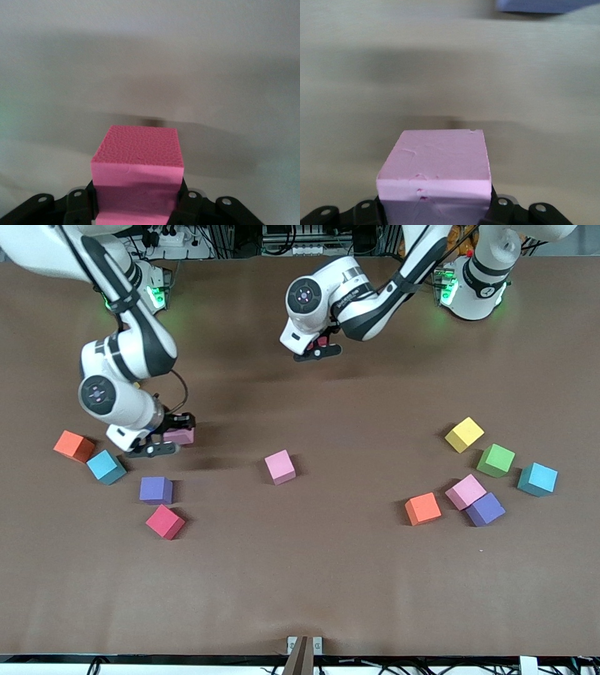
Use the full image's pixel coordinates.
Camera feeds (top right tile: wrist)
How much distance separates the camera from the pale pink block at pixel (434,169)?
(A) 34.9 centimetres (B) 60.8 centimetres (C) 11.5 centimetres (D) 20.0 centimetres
C
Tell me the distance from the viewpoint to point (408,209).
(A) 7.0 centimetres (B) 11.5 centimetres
B
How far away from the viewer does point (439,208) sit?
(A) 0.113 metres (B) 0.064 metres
A
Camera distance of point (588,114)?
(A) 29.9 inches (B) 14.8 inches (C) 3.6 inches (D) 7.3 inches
D
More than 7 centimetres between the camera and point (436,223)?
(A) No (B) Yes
B
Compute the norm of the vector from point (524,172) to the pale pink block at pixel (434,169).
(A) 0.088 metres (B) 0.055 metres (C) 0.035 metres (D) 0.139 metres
D
